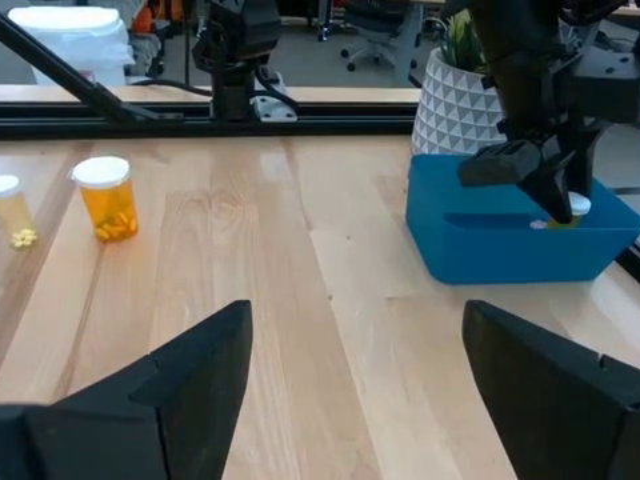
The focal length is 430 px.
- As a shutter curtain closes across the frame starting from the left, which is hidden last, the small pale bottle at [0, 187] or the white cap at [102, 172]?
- The white cap.
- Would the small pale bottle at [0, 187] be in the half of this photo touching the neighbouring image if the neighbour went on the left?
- Yes.
